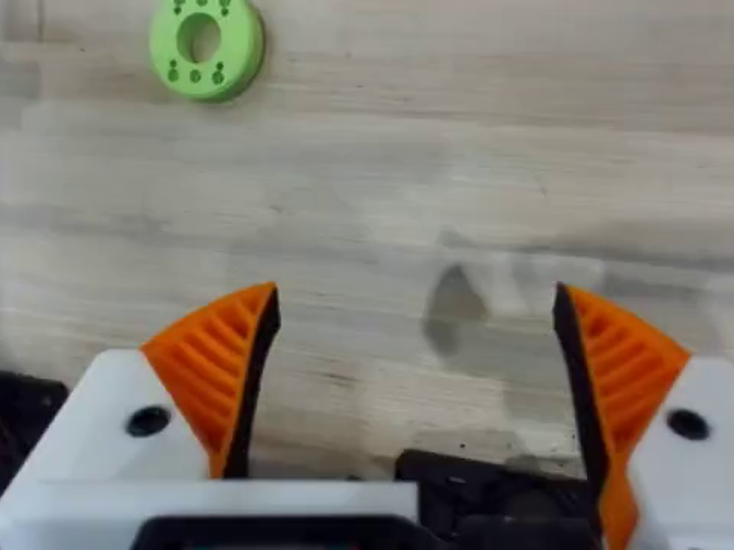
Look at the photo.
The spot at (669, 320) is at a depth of 37.2 cm.
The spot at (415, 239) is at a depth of 41.9 cm.
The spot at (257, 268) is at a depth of 45.6 cm.
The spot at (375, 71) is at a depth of 42.0 cm.
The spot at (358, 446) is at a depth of 43.9 cm.
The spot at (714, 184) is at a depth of 35.9 cm.
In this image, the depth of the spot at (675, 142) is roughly 36.4 cm.
